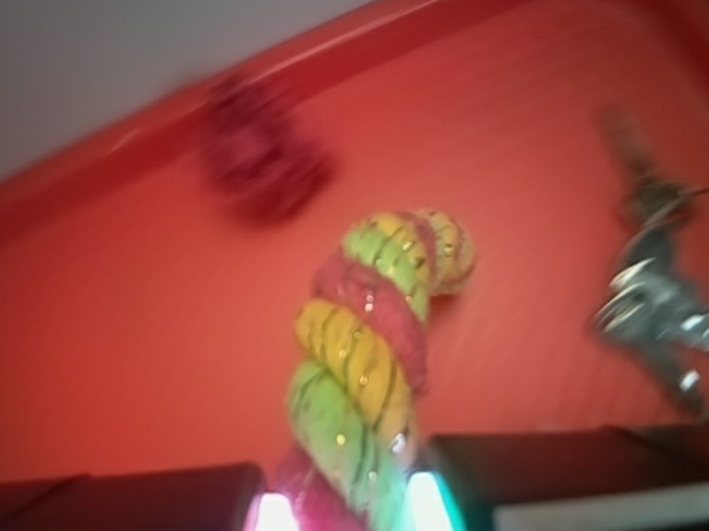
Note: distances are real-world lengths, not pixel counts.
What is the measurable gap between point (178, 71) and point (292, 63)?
0.047 meters

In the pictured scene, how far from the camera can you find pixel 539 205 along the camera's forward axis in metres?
0.199

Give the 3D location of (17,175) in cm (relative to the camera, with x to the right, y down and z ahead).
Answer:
(-15.0, -4.1, 21.4)

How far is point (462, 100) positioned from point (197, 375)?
0.159 meters

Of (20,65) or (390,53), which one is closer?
(20,65)

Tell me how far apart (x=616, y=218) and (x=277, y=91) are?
0.148m

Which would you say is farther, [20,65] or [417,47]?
[417,47]

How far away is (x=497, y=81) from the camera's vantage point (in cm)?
21.3

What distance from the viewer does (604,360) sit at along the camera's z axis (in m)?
0.184

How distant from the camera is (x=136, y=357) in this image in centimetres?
20.2

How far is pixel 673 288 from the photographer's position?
18.6 centimetres

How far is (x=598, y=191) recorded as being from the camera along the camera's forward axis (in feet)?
0.651

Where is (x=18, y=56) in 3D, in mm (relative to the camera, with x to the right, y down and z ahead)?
(-121, -77, 174)

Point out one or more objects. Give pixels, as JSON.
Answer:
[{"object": "rope", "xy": [365, 357]}]

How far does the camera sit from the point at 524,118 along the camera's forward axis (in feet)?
0.683

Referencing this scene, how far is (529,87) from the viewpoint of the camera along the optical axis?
0.693ft

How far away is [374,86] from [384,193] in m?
0.049
